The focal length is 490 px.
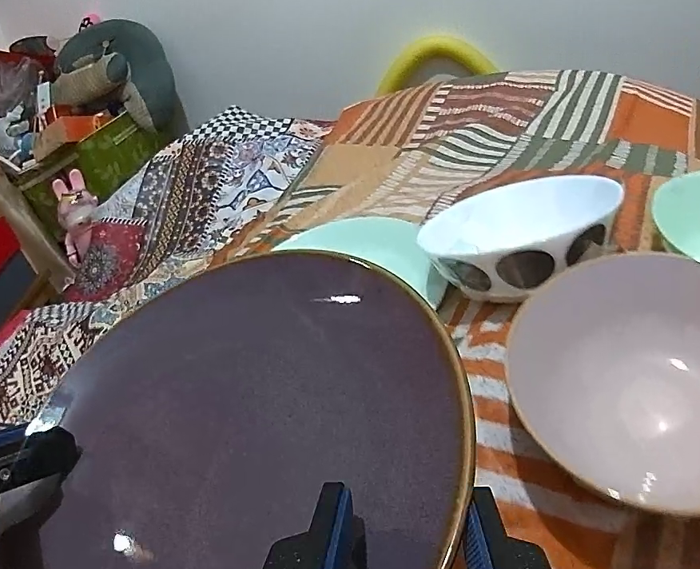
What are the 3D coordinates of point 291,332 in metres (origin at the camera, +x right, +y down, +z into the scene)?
(-0.022, 0.017, 0.180)

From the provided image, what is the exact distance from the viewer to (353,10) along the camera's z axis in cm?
140.5

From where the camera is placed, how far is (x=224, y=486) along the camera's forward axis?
150 millimetres

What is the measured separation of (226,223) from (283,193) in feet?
0.513

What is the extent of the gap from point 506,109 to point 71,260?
0.945m

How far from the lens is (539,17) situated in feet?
4.189

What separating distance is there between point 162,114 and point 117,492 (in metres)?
1.670

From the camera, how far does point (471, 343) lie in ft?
0.930

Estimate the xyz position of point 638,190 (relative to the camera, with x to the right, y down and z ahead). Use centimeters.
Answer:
(23.8, -9.0, 36.2)

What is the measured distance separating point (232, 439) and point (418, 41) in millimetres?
1531

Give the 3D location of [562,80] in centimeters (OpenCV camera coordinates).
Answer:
(32.7, -34.8, 70.5)

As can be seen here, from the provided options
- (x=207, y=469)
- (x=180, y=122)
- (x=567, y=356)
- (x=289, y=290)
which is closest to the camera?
(x=207, y=469)

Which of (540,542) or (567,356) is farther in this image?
(567,356)

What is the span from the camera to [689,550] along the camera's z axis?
0.518 ft

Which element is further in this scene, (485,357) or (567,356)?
(485,357)

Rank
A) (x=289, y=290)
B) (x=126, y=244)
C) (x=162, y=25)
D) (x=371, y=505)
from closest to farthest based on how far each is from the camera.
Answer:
(x=371, y=505) < (x=289, y=290) < (x=126, y=244) < (x=162, y=25)

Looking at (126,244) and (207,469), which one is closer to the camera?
(207,469)

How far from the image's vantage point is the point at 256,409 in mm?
167

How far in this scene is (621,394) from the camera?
0.745ft

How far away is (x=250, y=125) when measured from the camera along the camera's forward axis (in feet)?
3.316

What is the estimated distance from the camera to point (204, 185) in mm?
960

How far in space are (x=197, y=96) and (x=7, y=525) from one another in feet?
5.861

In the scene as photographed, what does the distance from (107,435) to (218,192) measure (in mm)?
821
